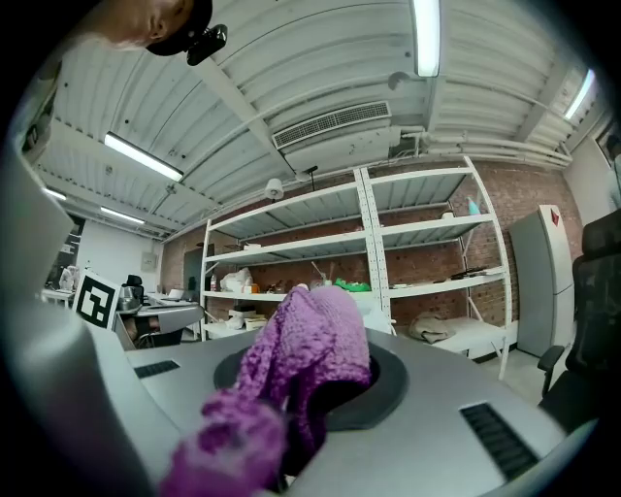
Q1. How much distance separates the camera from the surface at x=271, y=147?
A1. 153.2 centimeters.

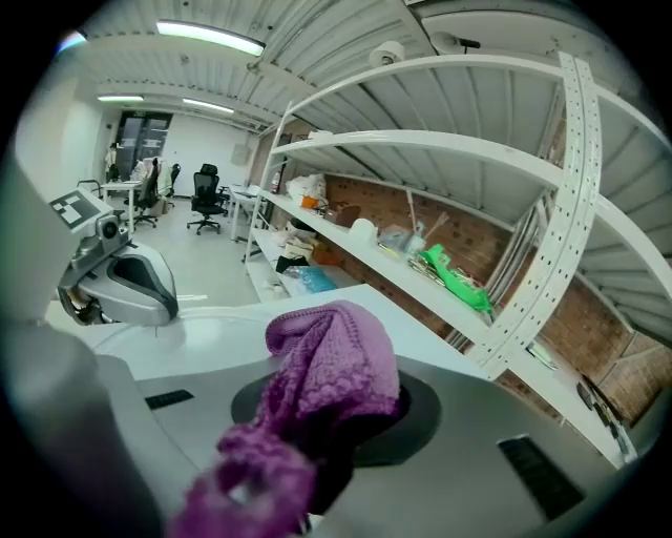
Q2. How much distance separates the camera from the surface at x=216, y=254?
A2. 194.4 centimeters.

